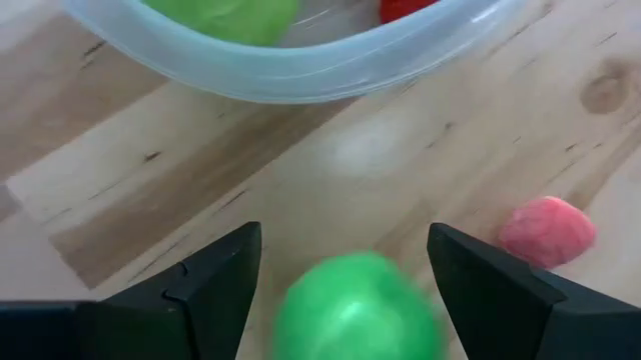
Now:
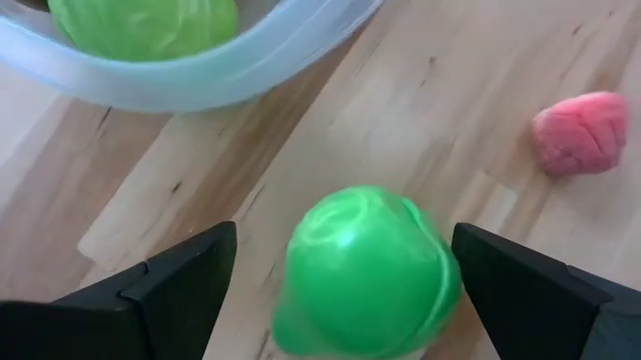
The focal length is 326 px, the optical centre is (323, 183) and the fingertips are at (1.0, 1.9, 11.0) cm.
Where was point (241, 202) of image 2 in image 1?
[222, 195]
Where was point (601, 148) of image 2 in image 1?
[561, 250]
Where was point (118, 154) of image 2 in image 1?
[96, 95]
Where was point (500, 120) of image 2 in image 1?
[486, 202]
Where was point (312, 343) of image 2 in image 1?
out of view
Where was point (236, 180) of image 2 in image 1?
[223, 171]
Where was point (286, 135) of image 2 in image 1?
[287, 146]
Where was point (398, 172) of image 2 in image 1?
[378, 224]
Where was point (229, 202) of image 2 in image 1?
[209, 190]
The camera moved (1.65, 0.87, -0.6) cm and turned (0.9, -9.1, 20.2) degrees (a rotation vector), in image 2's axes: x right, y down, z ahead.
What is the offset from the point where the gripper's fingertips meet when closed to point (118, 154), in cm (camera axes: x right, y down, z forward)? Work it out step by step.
Same point in image 1: (96, 95)
Lens distortion: small
Corrected for the turn = (96, 95) rotated by (-0.9, 9.1, -20.2) degrees = (152, 176)
Shift in x = 152 - 118 = 34 px
Pixels from centre = 152 - 323 = -171 px
Depth = (focal length * move right - pixels from centre * move ahead) / shift = (326 * 1.65 - (-171) * (-0.6)) / 34 = (537.9 - 102.6) / 34 = 435.3 / 34 = 12.8 cm
Right of the camera = (x - centre x) * depth / focal length = (118 - 323) * 12.8 / 326 = -8.0 cm
Down from the camera = (y - centre y) * depth / focal length = (154 - 183) * 12.8 / 326 = -1.1 cm
Offset = (right, down, depth) - fingertips = (-8.0, -1.1, 12.8) - (1.0, 1.9, 11.0) = (-9.0, -3.0, 1.8) cm
Between the fingers? no
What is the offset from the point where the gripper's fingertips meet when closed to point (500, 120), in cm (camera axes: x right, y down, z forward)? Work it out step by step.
Same point in image 1: (486, 202)
Lens distortion: small
Corrected for the turn = (486, 202) rotated by (-0.9, 9.1, -20.2) degrees = (553, 136)
Shift in x = 553 - 500 = 53 px
Pixels from centre = 553 - 323 = 230 px
Depth = (focal length * move right - pixels from centre * move ahead) / shift = (326 * 1.65 - 230 * (-0.6)) / 53 = (537.9 - (-138)) / 53 = 675.9 / 53 = 12.8 cm
Right of the camera = (x - centre x) * depth / focal length = (500 - 323) * 12.8 / 326 = 6.9 cm
Down from the camera = (y - centre y) * depth / focal length = (120 - 183) * 12.8 / 326 = -2.5 cm
Offset = (right, down, depth) - fingertips = (6.9, -2.5, 12.8) - (1.0, 1.9, 11.0) = (5.9, -4.4, 1.8) cm
Between the fingers? no
